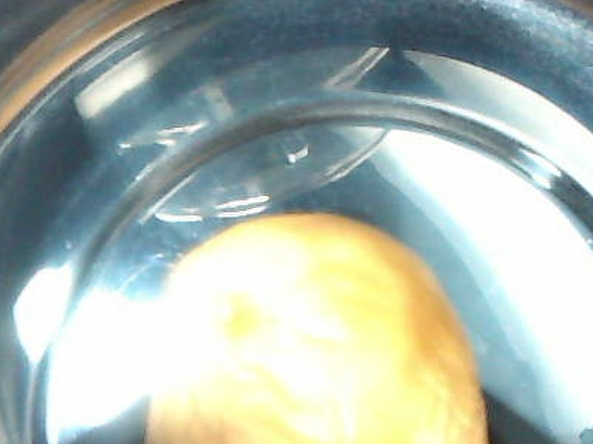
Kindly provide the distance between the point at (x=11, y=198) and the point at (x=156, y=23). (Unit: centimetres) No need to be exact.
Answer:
roughly 5 centimetres
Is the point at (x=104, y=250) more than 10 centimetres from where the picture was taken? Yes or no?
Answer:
yes
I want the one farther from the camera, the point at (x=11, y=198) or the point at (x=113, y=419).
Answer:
the point at (x=11, y=198)
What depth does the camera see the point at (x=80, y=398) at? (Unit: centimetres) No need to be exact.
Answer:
roughly 14 centimetres
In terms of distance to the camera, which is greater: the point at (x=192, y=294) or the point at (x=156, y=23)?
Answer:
the point at (x=156, y=23)
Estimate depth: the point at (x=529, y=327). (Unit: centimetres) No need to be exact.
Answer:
roughly 15 centimetres
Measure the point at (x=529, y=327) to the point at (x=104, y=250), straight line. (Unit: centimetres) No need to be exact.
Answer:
roughly 9 centimetres
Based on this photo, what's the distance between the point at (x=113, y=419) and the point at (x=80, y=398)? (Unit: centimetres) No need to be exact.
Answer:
roughly 5 centimetres
